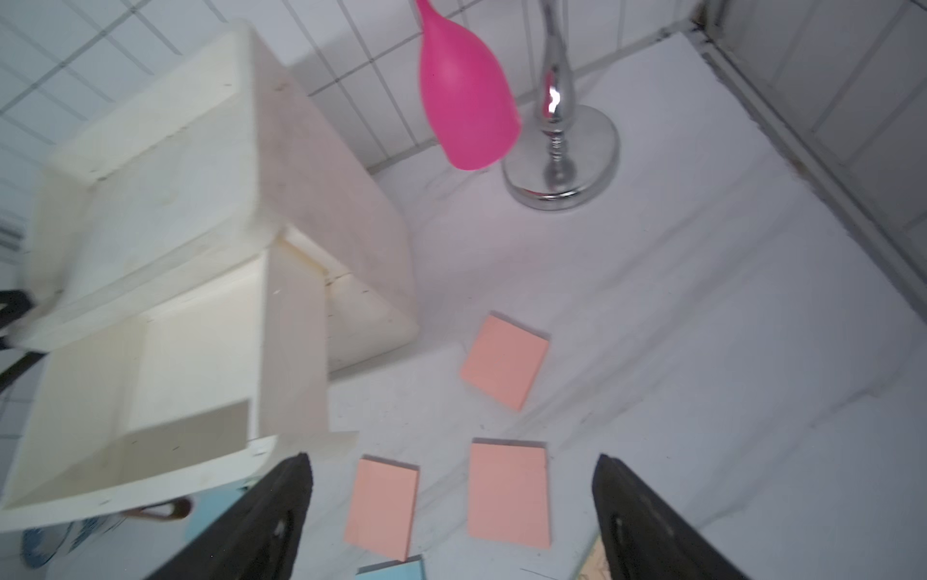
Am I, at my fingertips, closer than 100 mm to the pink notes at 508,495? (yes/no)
no
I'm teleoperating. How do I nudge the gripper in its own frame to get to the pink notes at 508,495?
right: 53 mm / down: 218 mm / forward: 137 mm
